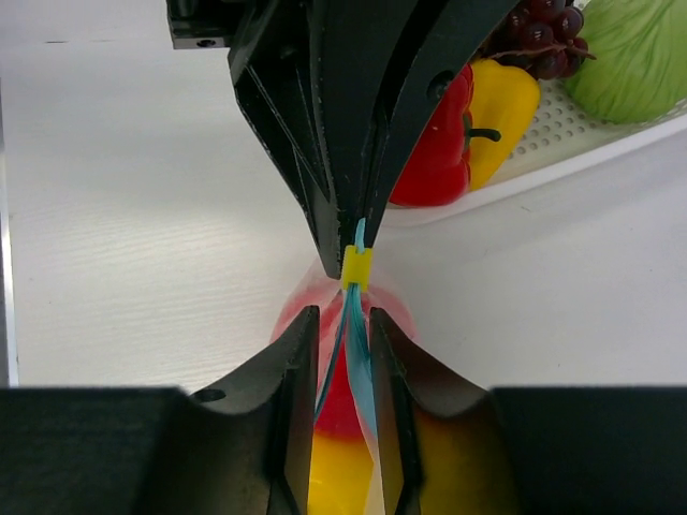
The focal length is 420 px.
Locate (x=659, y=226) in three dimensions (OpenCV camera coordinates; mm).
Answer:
(265, -30, 353)

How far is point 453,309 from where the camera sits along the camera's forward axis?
0.325 metres

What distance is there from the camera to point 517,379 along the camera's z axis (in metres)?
0.322

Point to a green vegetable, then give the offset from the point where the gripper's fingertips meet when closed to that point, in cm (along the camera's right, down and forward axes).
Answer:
[633,53], offset (19.8, -16.3, 13.6)

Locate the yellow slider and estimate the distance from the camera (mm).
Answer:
[354,264], 141 mm

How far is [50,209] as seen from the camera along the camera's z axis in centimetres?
30.6

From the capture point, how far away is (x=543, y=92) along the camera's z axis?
1.164 ft

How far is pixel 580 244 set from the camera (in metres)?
0.344

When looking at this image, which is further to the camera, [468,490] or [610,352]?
[610,352]

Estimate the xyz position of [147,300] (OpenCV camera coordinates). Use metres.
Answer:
(-0.145, 0.028, 0.303)

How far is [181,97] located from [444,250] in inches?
9.44

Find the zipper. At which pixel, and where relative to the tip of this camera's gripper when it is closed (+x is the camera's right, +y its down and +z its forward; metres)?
(359, 359), offset (0.006, 0.015, -0.003)

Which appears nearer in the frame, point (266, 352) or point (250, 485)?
point (250, 485)

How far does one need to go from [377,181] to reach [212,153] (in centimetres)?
23.3

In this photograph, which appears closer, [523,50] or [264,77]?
[264,77]

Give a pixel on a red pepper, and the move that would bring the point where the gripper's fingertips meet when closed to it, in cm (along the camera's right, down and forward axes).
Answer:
(435, 150), offset (4.5, -7.4, 5.6)

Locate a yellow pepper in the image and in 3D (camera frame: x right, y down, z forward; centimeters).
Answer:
(503, 102), at (10.1, -10.4, 27.1)

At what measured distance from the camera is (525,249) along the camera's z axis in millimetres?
338

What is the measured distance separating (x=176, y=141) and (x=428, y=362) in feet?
0.975

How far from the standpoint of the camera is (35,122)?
12.40 inches

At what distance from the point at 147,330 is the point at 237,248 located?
8.7 centimetres

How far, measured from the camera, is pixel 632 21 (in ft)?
0.927
